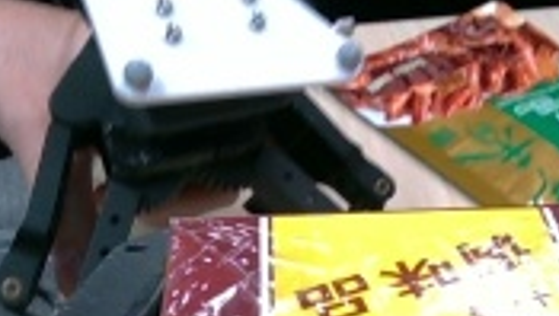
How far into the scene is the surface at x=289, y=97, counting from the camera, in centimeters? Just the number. 22.3
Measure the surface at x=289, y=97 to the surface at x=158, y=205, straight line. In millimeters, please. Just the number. 53
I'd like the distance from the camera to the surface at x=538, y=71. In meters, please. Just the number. 0.428
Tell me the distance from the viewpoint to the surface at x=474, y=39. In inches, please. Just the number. 18.3
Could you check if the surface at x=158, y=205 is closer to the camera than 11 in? Yes
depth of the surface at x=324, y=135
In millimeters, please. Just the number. 230
